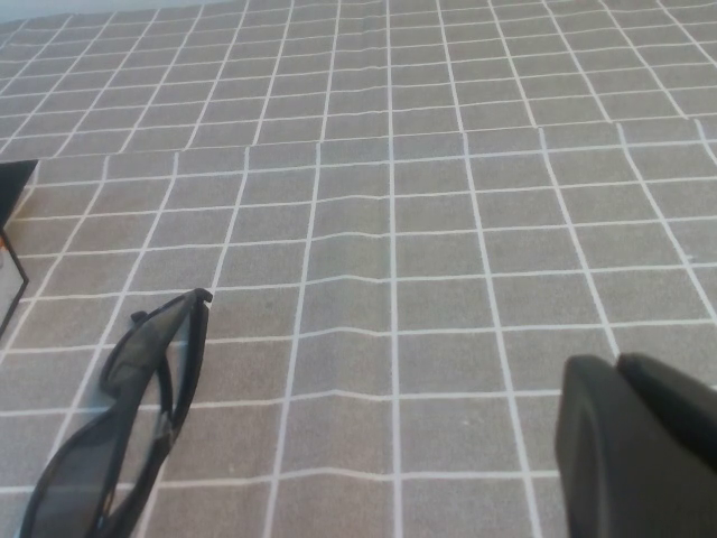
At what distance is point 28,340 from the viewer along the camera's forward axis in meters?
0.347

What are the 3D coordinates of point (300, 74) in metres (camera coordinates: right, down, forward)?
(-0.046, -0.174, 0.568)

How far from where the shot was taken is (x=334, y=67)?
1.876 ft

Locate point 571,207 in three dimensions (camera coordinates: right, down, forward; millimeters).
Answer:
(124, -44, 393)

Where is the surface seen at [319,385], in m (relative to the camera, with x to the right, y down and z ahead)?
(-0.017, 0.046, 0.307)

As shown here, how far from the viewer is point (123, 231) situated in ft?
1.360

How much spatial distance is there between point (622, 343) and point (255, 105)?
34.0cm

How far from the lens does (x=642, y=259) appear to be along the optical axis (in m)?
0.354

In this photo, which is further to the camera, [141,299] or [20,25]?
[20,25]

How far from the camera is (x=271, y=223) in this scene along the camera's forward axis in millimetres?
407

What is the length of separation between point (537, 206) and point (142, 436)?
24.8 cm

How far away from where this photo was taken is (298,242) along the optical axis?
15.36 inches

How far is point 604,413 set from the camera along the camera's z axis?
0.085m

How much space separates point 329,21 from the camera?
65.5cm

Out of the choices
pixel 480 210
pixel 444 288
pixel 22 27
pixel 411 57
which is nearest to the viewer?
pixel 444 288

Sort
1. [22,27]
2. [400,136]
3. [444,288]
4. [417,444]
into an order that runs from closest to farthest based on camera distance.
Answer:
[417,444] < [444,288] < [400,136] < [22,27]

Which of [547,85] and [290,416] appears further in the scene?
[547,85]

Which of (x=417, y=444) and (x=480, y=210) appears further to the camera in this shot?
(x=480, y=210)

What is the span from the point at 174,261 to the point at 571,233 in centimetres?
22.3

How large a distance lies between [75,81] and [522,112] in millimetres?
387

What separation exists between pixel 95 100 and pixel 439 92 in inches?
11.11

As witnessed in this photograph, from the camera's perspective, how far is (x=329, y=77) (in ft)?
1.833

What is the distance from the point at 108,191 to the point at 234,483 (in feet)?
0.842
